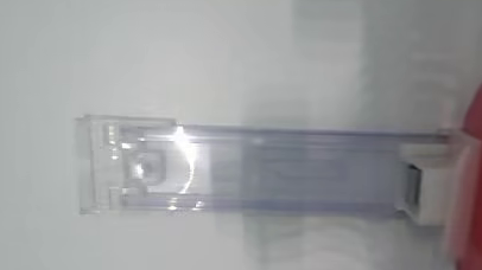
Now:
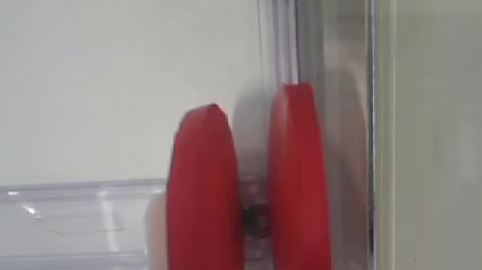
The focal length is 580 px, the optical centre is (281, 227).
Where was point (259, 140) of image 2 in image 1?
out of view
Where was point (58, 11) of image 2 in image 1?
out of view
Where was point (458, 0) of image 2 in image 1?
out of view
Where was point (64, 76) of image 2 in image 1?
[314, 26]
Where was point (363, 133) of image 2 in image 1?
out of view
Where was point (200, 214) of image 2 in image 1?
out of view
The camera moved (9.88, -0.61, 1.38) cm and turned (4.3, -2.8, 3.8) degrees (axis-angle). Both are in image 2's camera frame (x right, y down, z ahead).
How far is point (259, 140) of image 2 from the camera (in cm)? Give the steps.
Same point in image 1: out of view, so can't triangulate
Estimated depth ≈ 21.6 cm
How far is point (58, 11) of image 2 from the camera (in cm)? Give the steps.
Same point in image 1: out of view, so can't triangulate
Estimated depth ≈ 21.0 cm
